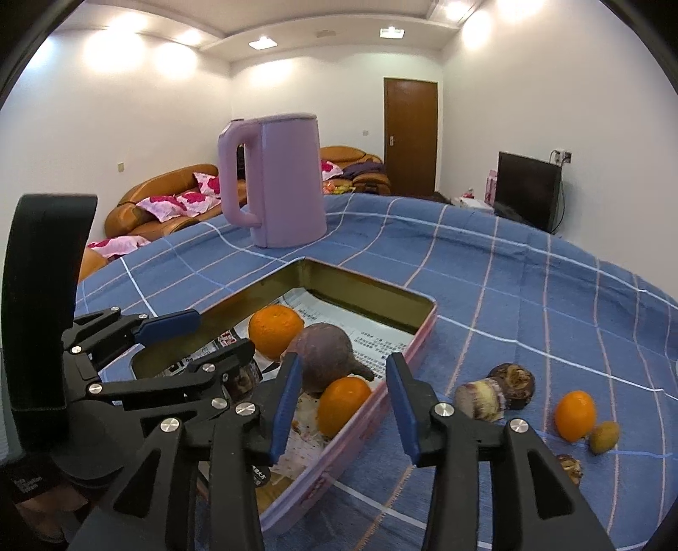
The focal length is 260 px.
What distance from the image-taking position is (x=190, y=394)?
0.326 ft

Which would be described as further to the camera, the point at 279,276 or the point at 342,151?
the point at 342,151

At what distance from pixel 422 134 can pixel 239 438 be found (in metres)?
4.482

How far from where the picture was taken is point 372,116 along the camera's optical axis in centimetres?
340.9

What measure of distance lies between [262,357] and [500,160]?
215.8cm

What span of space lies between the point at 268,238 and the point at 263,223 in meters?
0.028

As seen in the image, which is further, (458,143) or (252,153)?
(458,143)

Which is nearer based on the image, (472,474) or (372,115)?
(472,474)

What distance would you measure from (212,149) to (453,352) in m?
4.300

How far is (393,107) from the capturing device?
3302 millimetres

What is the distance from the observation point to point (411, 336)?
0.221m

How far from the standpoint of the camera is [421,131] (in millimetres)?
3462

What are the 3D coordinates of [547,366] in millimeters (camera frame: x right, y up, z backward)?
(190, -70, -178)

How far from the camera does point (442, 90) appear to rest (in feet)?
9.864

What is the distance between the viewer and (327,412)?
13.8 cm

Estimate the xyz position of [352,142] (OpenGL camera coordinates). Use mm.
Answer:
(164, 2370, -3659)

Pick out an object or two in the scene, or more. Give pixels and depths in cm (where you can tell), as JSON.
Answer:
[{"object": "tall pink kettle", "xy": [284, 178], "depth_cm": 36.0}, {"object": "smaller orange", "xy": [343, 404], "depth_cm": 13.6}, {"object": "metal tray", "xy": [373, 290], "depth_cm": 23.0}, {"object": "round purple fruit", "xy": [323, 356], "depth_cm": 15.6}, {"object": "brown fruit", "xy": [513, 379], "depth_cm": 15.3}, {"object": "small yellowish fruit", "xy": [604, 436]}]

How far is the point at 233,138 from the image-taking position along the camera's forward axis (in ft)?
0.938
